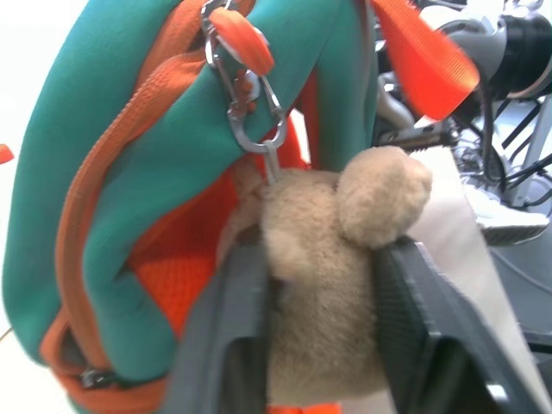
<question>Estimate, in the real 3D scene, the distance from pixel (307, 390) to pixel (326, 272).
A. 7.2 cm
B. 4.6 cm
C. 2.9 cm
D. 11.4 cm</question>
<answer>C</answer>
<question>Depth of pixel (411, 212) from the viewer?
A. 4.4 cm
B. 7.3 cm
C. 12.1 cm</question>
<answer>B</answer>
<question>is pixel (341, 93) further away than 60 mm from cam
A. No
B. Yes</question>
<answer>B</answer>
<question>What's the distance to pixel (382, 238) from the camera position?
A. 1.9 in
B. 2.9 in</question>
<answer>B</answer>
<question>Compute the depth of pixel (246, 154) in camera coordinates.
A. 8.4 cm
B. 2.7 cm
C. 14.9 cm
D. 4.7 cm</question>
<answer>A</answer>
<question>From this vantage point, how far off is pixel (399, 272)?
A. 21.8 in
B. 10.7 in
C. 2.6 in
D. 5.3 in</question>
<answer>C</answer>
